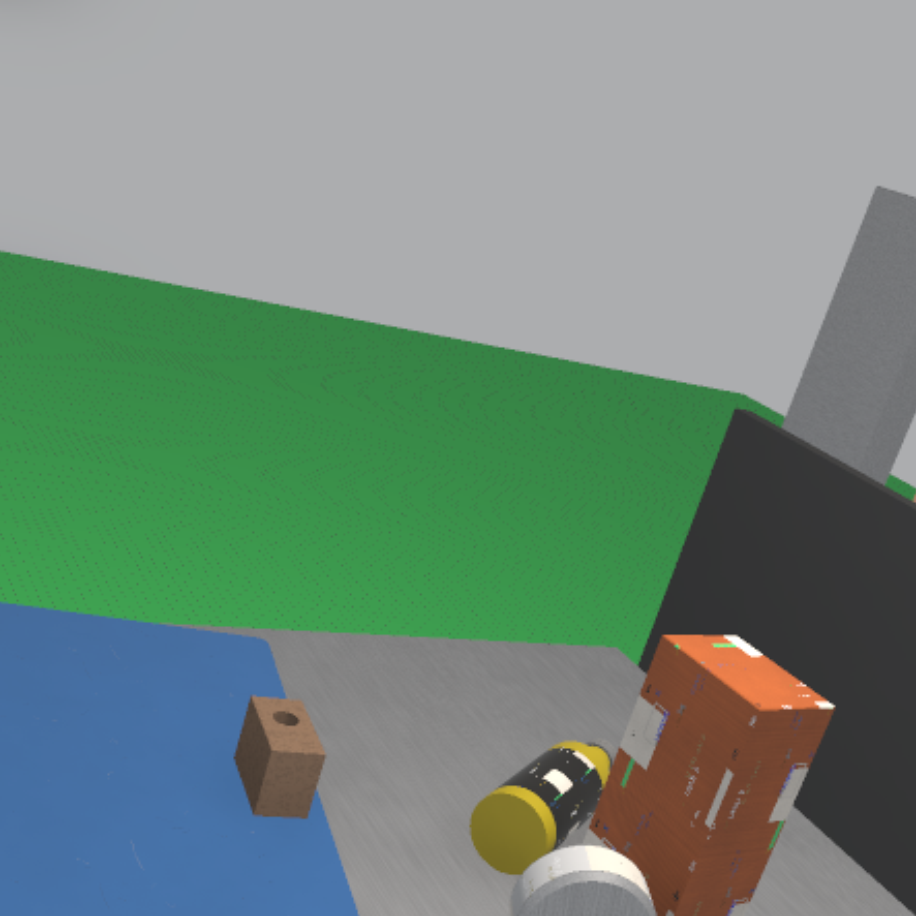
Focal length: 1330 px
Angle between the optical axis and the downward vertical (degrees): 75
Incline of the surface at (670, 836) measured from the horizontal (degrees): 90
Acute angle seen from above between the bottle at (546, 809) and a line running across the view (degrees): 61
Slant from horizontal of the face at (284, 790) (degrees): 90
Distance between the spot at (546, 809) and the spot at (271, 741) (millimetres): 187
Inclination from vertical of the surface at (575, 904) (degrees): 0
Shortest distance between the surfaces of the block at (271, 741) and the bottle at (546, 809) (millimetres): 106
